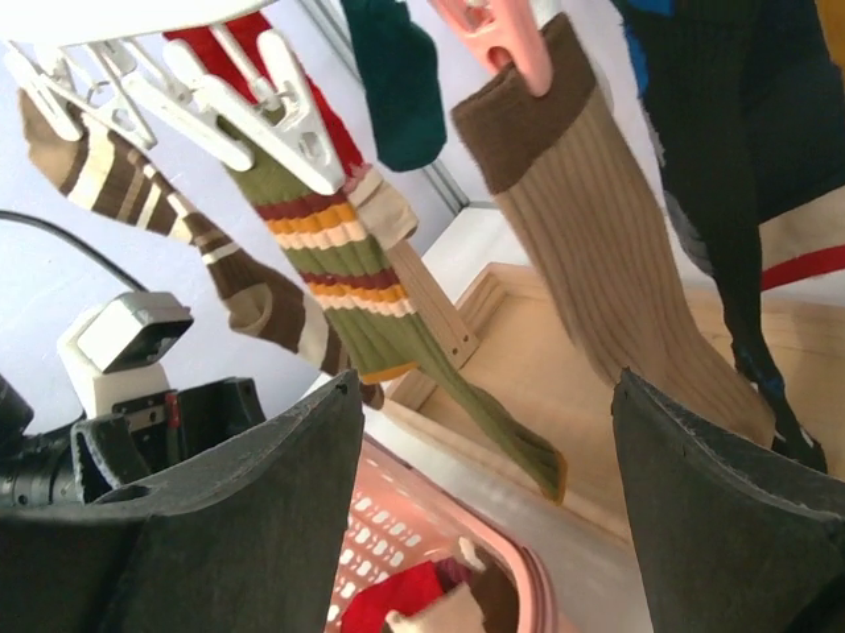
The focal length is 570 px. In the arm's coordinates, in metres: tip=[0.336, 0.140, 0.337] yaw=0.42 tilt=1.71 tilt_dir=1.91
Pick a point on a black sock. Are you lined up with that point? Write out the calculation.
Black sock: pixel (722, 158)
Where the gripper would land if lowered straight down: below the image
Offset right in the image ≈ 0.087 m
Offset up in the image ≈ 0.142 m
Image right, in the arm's axes = (cos(yaw), sin(yaw)) = (cos(0.42), sin(0.42)) = (0.913, 0.408)
Image up, in the arm's axes = (-sin(yaw), cos(yaw)) = (-0.408, 0.913)
Move = offset right × image right + offset up × image up = 0.087 × (0.913, 0.408) + 0.142 × (-0.408, 0.913) = (0.021, 0.165) m
Goal = tip + move = (0.336, 0.140) + (0.021, 0.165) = (0.357, 0.305) m
Length of the move = √(0.021² + 0.165²) = 0.166 m
Lined up (within 0.02 m)? 0.166 ≥ 0.02, so no
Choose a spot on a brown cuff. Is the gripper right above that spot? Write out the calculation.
Brown cuff: pixel (527, 129)
Where the gripper would land if lowered straight down: below the image
Offset right in the image ≈ 0.028 m
Offset up in the image ≈ 0.077 m
Image right, in the arm's axes = (cos(yaw), sin(yaw)) = (cos(0.42), sin(0.42)) = (0.913, 0.408)
Image up, in the arm's axes = (-sin(yaw), cos(yaw)) = (-0.408, 0.913)
Move = offset right × image right + offset up × image up = 0.028 × (0.913, 0.408) + 0.077 × (-0.408, 0.913) = (-0.006, 0.082) m
Goal = tip + move = (0.336, 0.140) + (-0.006, 0.082) = (0.330, 0.222) m
Length of the move = √((-0.006)² + 0.082²) = 0.082 m
Lined up (within 0.02 m)? 0.082 ≥ 0.02, so no
